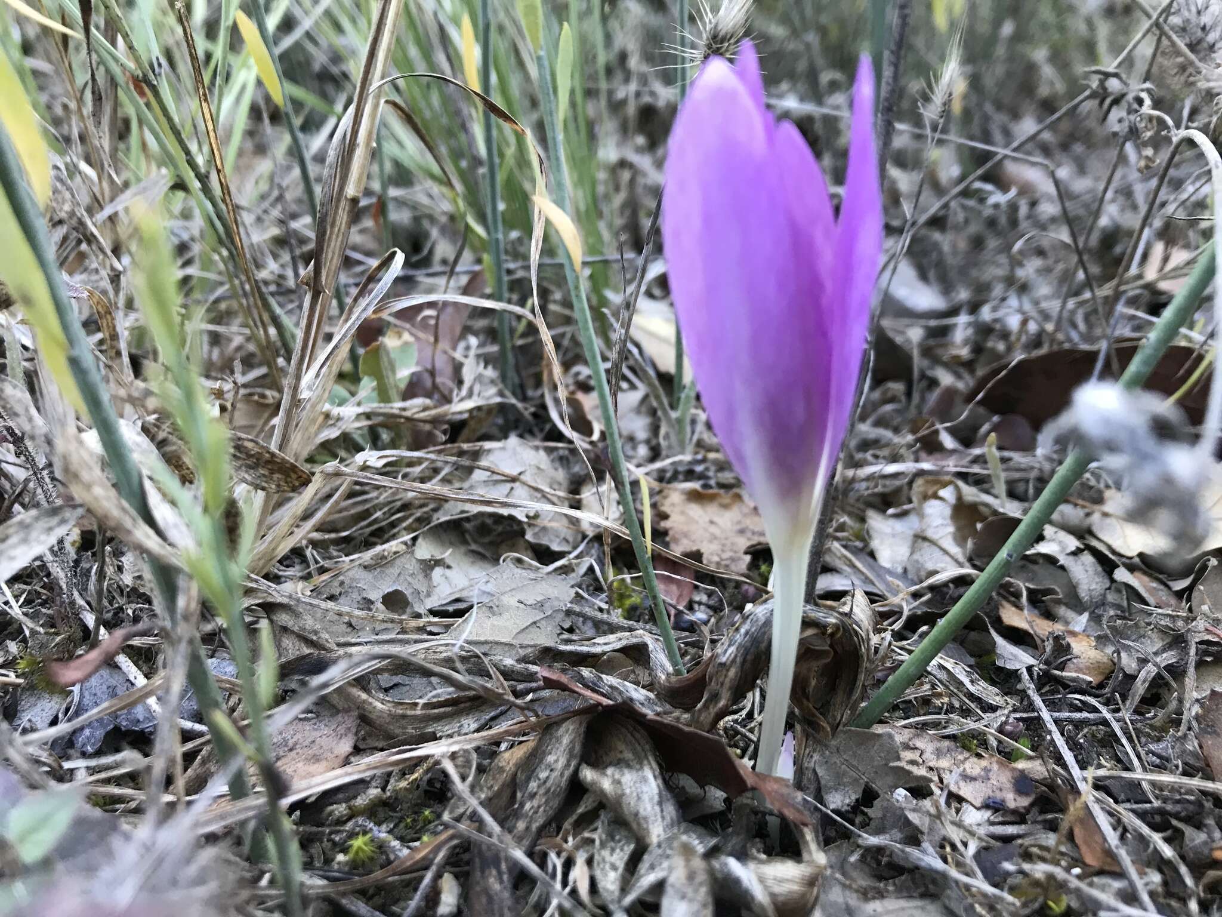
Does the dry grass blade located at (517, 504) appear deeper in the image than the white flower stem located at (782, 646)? yes
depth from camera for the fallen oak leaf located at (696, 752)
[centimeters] 16.8
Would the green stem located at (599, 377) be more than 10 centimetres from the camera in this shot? yes
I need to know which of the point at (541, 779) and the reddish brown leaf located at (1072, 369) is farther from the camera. reddish brown leaf located at (1072, 369)
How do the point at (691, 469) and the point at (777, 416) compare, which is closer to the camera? point at (777, 416)
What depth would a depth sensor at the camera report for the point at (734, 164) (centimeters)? 13.2
